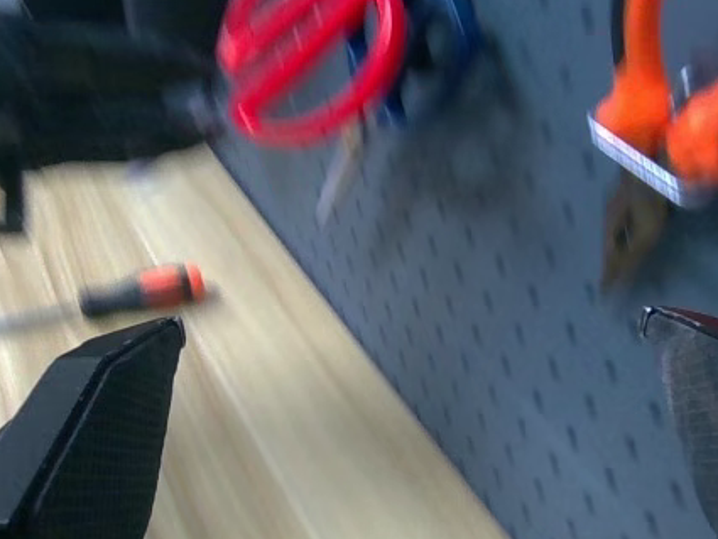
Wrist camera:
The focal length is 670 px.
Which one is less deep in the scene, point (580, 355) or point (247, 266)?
It looks like point (580, 355) is nearer.
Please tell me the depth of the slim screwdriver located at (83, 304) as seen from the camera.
Maybe 47.6cm.
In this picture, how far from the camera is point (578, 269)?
Its depth is about 27.3cm.
